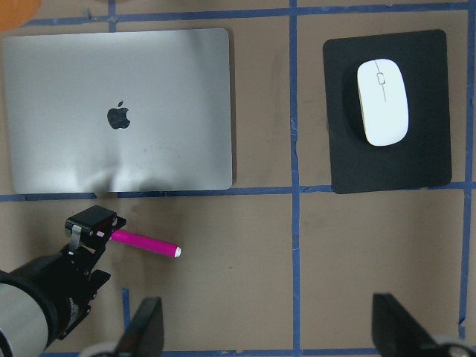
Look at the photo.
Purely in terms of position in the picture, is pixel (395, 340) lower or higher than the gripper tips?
lower
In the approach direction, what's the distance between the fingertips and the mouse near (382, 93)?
around 30.0 cm
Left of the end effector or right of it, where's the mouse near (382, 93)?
right
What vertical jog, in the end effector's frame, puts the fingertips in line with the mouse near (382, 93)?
up 13.5 cm
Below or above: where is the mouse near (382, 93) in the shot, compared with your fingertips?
above
